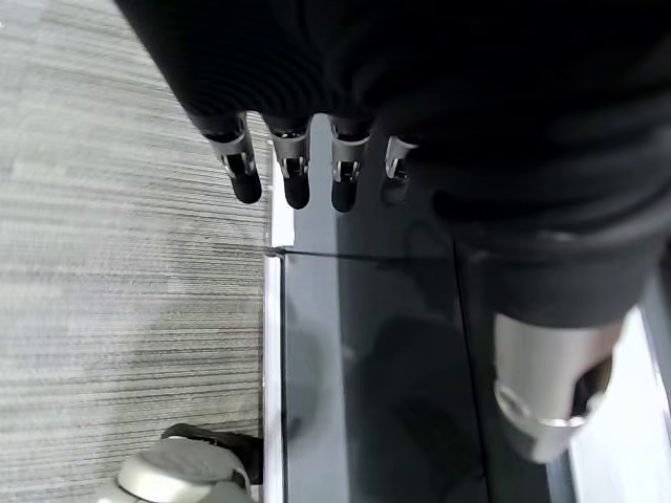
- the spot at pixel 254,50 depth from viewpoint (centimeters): 6.5
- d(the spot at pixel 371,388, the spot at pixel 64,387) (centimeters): 47.0
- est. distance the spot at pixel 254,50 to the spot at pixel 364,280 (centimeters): 44.5
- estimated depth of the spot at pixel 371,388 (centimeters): 46.5
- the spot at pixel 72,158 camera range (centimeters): 58.7
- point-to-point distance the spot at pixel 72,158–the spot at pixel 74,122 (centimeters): 7.6
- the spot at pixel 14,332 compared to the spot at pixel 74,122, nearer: spot at pixel 14,332
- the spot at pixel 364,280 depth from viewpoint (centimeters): 50.3
